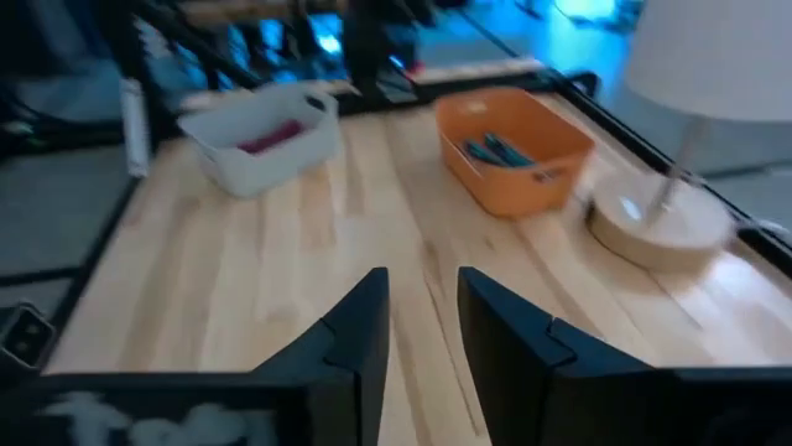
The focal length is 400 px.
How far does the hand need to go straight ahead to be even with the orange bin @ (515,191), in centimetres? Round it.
Close to 34 cm.
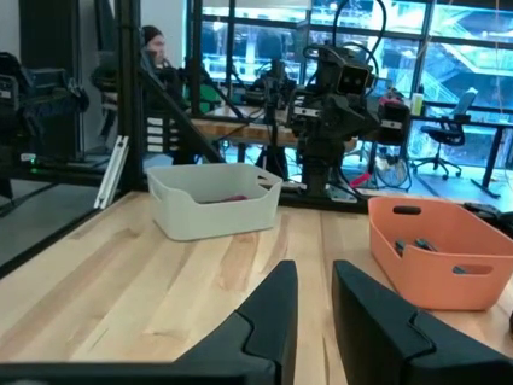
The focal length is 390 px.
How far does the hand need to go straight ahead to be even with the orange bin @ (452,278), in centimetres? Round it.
Close to 28 cm.
